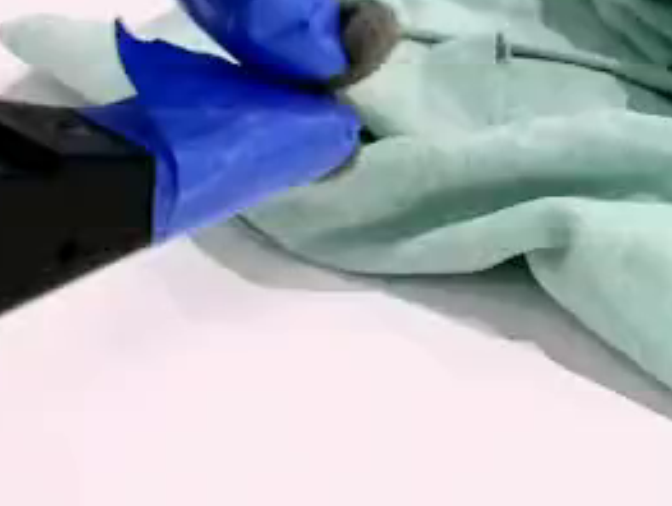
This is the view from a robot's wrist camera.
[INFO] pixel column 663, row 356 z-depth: 0.144 metres.
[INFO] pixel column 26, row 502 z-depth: 0.145 metres.
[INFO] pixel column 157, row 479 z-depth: 0.145 metres.
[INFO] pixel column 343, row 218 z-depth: 0.179 metres.
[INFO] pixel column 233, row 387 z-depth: 0.158 metres.
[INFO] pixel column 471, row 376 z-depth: 0.152 metres.
